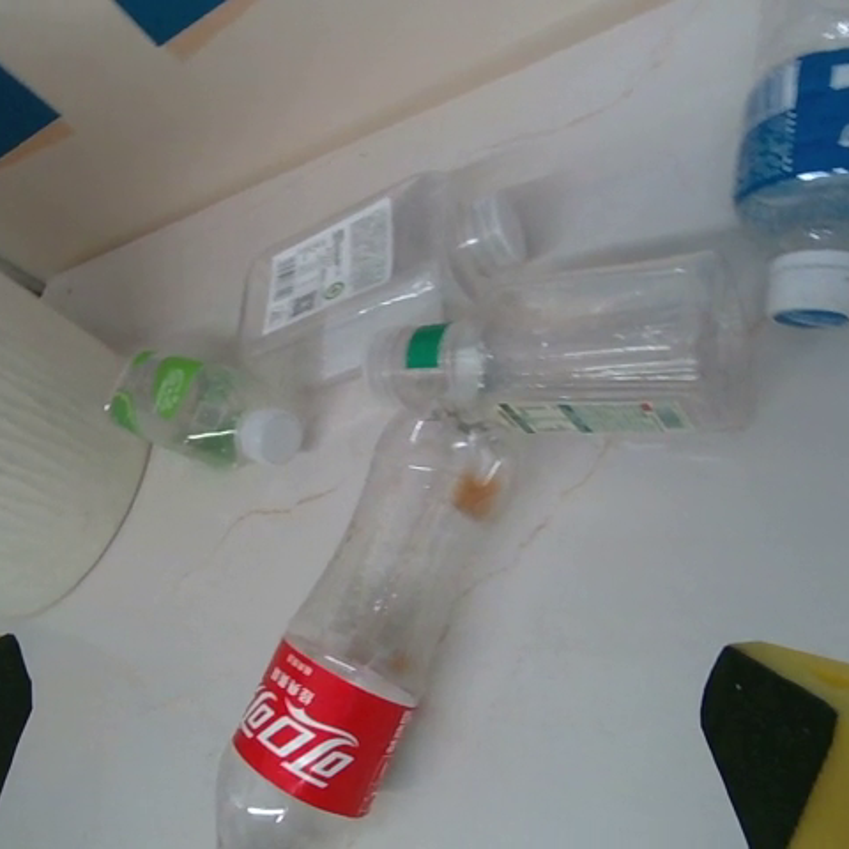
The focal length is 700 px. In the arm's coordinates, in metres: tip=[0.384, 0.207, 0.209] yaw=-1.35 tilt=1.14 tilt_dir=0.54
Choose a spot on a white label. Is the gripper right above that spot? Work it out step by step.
White label: at (345, 260)
Going straight down, the gripper lands at: (695, 786)
Error right in the picture: about -0.106 m
Error up in the picture: about 0.255 m
Picture right, in the arm's axes = (cos(yaw), sin(yaw)) = (cos(-1.35), sin(-1.35)) = (0.219, -0.976)
Picture up, in the arm's axes = (-sin(yaw), cos(yaw)) = (0.976, 0.219)
Move = error right * picture right + error up * picture up = -0.106 * (0.219, -0.976) + 0.255 * (0.976, 0.219) = (0.226, 0.159) m
Target = tip + move = (0.384, 0.207) + (0.226, 0.159) = (0.610, 0.366) m
Distance to move = sqrt(0.226^2 + 0.159^2) = 0.276 m
Lined up (within 0.02 m)? 0.276 >= 0.02, so no
